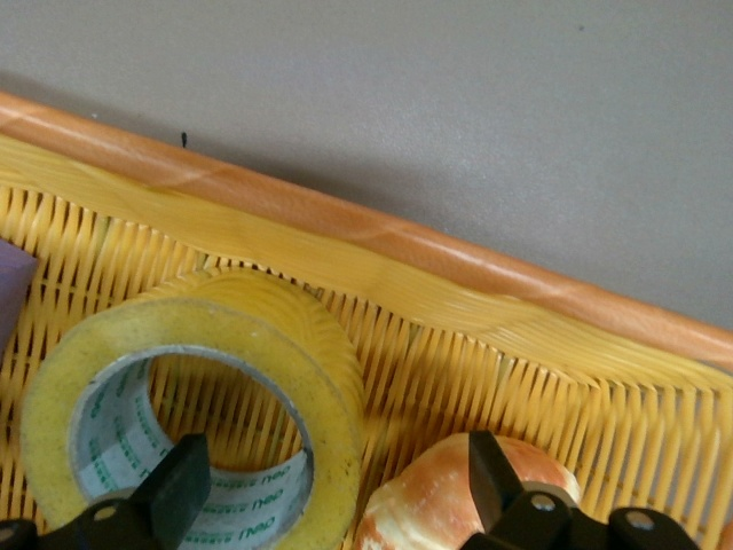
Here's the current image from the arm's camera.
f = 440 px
the bread roll located at (441, 504) horizontal side vs hand	Right.
the bread roll located at (441, 504) distance from viewpoint	16.3 cm.
wrist-cam vertical offset from the gripper's centerline to the bread roll located at (441, 504)	Down: 2.4 cm.
